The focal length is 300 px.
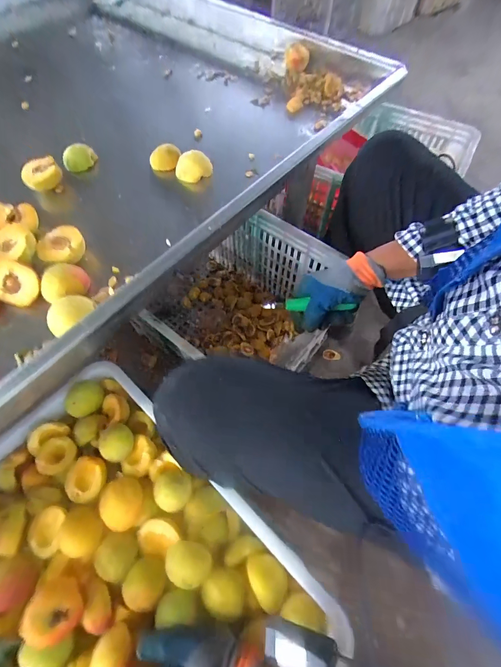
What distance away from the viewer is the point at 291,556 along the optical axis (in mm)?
379

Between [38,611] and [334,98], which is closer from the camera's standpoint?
[38,611]

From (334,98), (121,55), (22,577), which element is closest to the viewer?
(22,577)

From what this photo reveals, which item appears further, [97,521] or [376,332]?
[376,332]

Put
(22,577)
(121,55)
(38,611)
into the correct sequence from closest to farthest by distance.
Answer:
(38,611), (22,577), (121,55)

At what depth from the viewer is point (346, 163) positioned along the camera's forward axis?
40.84 inches

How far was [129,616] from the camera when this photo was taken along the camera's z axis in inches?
14.52

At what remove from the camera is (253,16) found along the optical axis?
0.638 m

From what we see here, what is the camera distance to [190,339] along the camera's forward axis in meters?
0.808

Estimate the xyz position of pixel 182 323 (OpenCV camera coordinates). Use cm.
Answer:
(-18.9, -2.7, 83.9)

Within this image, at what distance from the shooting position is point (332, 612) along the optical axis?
35.3 centimetres

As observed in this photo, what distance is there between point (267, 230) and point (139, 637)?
2.291 feet

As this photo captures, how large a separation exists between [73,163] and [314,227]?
2.172ft

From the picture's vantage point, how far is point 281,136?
0.690m

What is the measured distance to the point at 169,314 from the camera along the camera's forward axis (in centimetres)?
85.3

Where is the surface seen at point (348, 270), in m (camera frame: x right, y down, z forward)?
(0.133, -0.086, 0.421)

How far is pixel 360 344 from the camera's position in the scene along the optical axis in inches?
31.76

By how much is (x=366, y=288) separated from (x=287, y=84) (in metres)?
0.506

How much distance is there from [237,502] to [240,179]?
847mm

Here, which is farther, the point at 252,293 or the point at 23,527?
the point at 252,293

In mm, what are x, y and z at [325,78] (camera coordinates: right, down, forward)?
(154, -526, 646)

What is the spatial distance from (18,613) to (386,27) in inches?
83.60

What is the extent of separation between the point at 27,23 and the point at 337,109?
0.813 meters
